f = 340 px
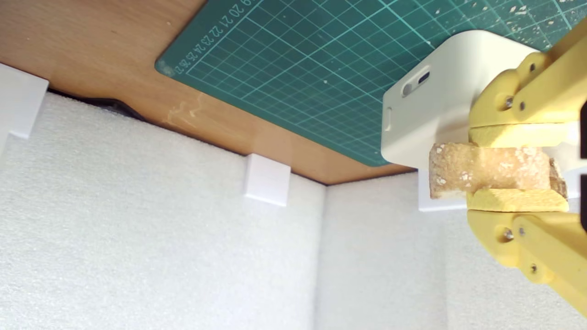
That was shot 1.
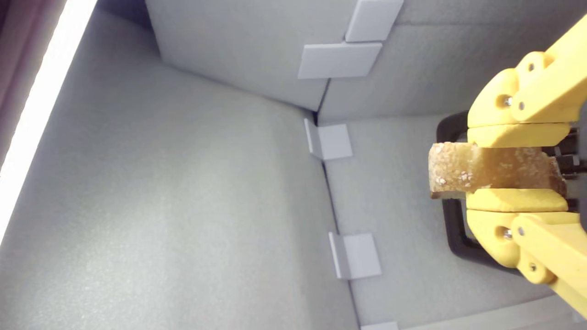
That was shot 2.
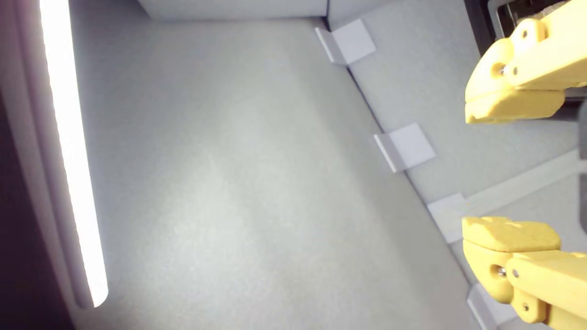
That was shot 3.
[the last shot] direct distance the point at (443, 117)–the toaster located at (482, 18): 173mm
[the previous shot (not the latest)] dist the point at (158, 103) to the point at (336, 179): 375mm
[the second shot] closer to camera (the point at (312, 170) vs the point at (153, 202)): The point at (153, 202)
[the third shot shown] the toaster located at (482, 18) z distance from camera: 518mm
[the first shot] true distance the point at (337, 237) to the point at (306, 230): 53mm
